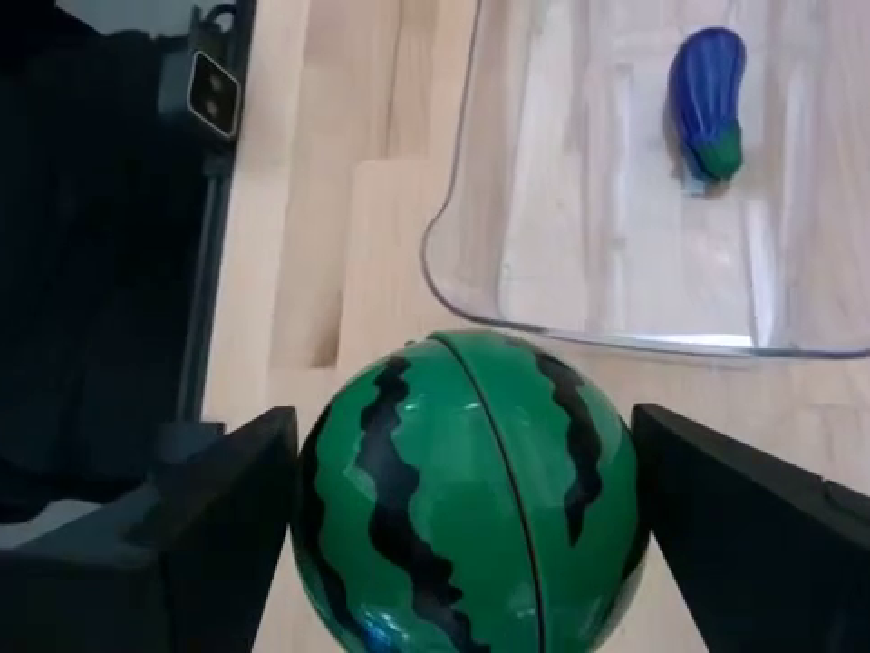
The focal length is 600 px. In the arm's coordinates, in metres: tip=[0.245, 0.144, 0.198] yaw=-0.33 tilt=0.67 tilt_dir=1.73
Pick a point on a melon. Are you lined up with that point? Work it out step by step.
Melon: pixel (472, 490)
Spot straight below the gripper: (457, 428)
Error right in the image ≈ 0.010 m
Error up in the image ≈ -0.009 m
Image right, in the arm's axes = (cos(yaw), sin(yaw)) = (cos(-0.33), sin(-0.33)) = (0.946, -0.324)
Image up, in the arm's axes = (-sin(yaw), cos(yaw)) = (0.324, 0.946)
Move = error right × image right + error up × image up = 0.010 × (0.946, -0.324) + (-0.009) × (0.324, 0.946) = (0.007, -0.012) m
Target = tip + move = (0.245, 0.144) + (0.007, -0.012) = (0.252, 0.132) m
Length of the move = √(0.007² + (-0.012)²) = 0.014 m
Lined up (within 0.02 m)? 0.014 < 0.02, so yes
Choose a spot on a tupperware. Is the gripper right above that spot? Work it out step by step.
Tupperware: pixel (676, 202)
Spot straight below the gripper: (457, 428)
Error right in the image ≈ 0.059 m
Error up in the image ≈ 0.109 m
Image right, in the arm's axes = (cos(yaw), sin(yaw)) = (cos(-0.33), sin(-0.33)) = (0.946, -0.324)
Image up, in the arm's axes = (-sin(yaw), cos(yaw)) = (0.324, 0.946)
Move = error right × image right + error up × image up = 0.059 × (0.946, -0.324) + 0.109 × (0.324, 0.946) = (0.091, 0.084) m
Target = tip + move = (0.245, 0.144) + (0.091, 0.084) = (0.336, 0.228) m
Length of the move = √(0.091² + 0.084²) = 0.124 m
Lined up (within 0.02 m)? 0.124 ≥ 0.02, so no
